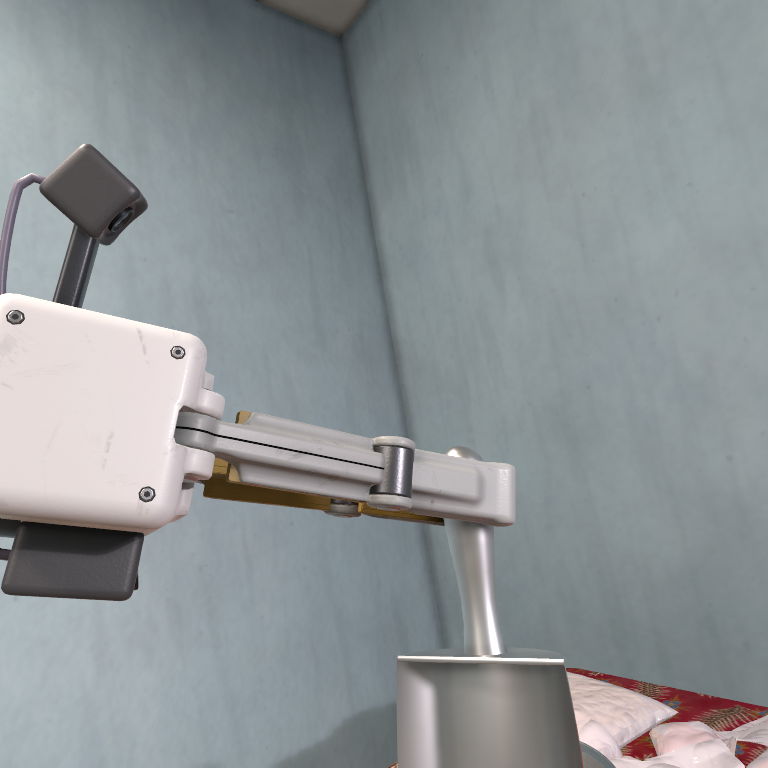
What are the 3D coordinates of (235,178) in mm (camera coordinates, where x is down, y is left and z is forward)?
(-539, 390, 1447)

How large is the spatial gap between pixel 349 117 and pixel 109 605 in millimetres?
1509

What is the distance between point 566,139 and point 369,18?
0.903 metres

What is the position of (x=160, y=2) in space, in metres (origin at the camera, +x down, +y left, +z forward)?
(-0.987, 0.578, 1.426)

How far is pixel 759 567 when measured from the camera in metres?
0.920

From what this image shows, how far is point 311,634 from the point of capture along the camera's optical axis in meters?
1.299

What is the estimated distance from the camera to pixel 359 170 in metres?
1.728

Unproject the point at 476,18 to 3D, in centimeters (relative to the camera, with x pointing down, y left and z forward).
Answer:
(-90.2, -22.8, 136.0)

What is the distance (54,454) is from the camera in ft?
0.473

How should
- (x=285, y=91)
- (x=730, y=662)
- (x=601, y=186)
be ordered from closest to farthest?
1. (x=730, y=662)
2. (x=601, y=186)
3. (x=285, y=91)

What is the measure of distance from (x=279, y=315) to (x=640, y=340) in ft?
2.817

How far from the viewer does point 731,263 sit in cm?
93.8

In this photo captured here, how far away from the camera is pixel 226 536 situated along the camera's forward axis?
122.9cm

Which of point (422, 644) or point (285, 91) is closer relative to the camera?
point (422, 644)

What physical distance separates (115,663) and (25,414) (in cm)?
112.7

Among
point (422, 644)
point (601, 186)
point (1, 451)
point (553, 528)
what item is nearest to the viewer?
point (1, 451)

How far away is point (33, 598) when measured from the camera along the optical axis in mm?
995

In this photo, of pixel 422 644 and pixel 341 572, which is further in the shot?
pixel 422 644

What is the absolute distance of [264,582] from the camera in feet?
4.128

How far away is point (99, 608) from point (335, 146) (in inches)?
54.23

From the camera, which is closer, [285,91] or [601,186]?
[601,186]

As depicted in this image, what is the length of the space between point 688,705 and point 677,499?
35.0 cm

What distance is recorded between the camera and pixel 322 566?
135.5cm
